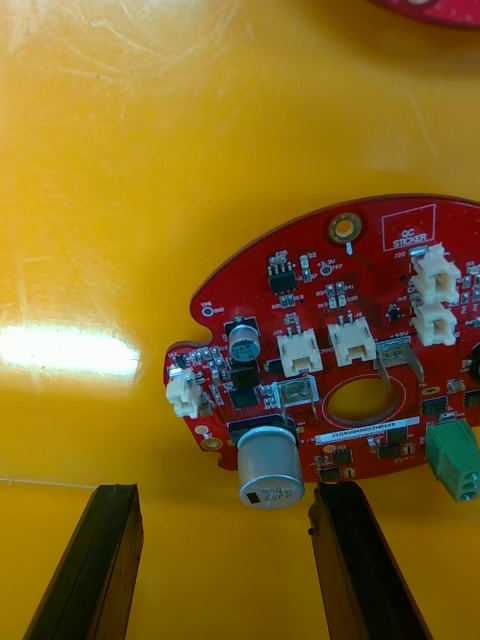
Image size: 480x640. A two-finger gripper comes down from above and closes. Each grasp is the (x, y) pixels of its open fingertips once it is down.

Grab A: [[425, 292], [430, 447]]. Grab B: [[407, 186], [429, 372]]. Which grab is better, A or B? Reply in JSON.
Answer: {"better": "B", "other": "finger_hits_object"}

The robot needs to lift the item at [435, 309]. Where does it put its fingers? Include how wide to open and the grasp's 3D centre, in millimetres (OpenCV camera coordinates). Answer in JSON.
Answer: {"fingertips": [[428, 356], [437, 208]], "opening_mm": 36, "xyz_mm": [40, -4, 78]}

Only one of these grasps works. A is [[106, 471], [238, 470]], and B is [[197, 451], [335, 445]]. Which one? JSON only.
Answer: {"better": "B", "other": "finger_hits_object"}

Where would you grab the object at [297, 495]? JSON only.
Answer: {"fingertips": [[195, 457], [339, 441]]}

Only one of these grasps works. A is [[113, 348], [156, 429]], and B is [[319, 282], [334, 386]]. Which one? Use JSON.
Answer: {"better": "B", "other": "misses"}

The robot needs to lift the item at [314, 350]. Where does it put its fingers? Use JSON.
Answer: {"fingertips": [[314, 287], [331, 384]]}

